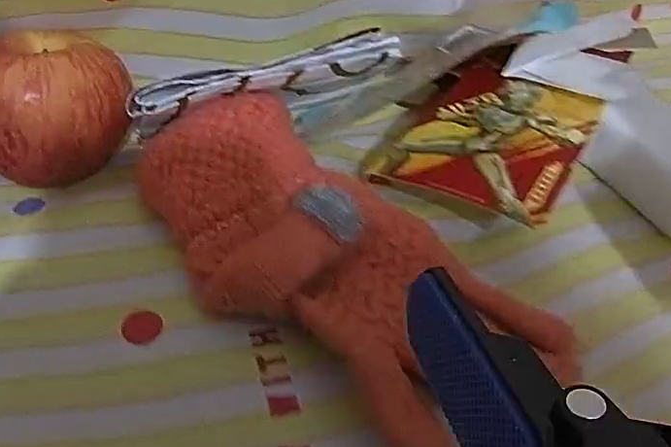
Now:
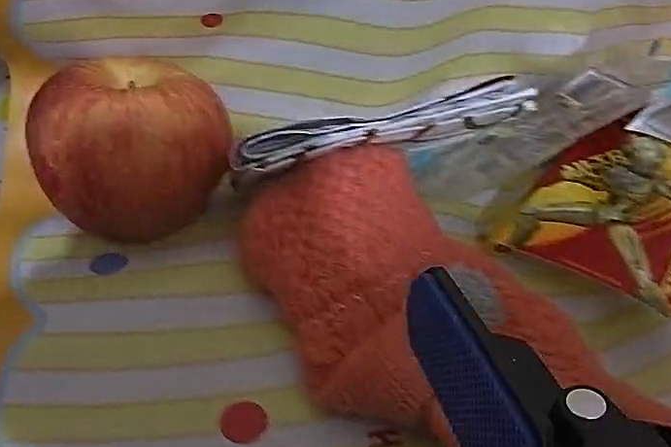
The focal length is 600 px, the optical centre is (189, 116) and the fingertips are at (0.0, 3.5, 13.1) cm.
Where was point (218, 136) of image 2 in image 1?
[118, 91]
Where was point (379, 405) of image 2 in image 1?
[254, 301]
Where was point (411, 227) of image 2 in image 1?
[286, 159]
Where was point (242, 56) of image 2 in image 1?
[139, 25]
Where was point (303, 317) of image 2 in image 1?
[190, 235]
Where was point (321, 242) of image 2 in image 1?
[206, 172]
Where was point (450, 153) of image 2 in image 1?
[323, 97]
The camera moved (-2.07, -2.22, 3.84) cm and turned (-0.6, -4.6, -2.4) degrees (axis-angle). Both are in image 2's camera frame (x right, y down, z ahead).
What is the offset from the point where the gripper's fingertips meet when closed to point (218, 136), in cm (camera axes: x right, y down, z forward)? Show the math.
Same point in image 1: (118, 91)
Lens distortion: small
With the camera's turn undone = (118, 91) rotated by (0.6, 4.6, 2.4) degrees = (168, 83)
Disparity in y = 83 - 136 = -53 px
Pixels from centre = 83 - 116 = -33 px
Depth = (focal length * move down - pixels from centre * move ahead) / disparity = (600 * (-2.22) - (-33) * 3.84) / (-53) = (-1332 - (-126.72)) / (-53) = -1205.28 / (-53) = 22.7 cm
Right of the camera = (x - centre x) * depth / focal length = (218 - 189) * 22.7 / 600 = 1.1 cm
Down from the camera = (y - centre y) * depth / focal length = (136 - 116) * 22.7 / 600 = 0.8 cm
Offset = (right, down, depth) - fingertips = (1.1, 0.8, 22.7) - (0.0, 3.5, 13.1) = (1.1, -2.7, 9.6) cm
Between the fingers? no
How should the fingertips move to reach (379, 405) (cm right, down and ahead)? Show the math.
Same point in image 1: (254, 301)
Lens distortion: too large to triangulate
Depth by eye ≈ 15.1 cm
Right of the camera ≈ 5.4 cm
Down from the camera ≈ 8.3 cm
Offset = (right, down, depth) - fingertips = (5.4, 8.3, 15.1) - (0.0, 3.5, 13.1) = (5.4, 4.8, 2.0) cm
Between the fingers? no
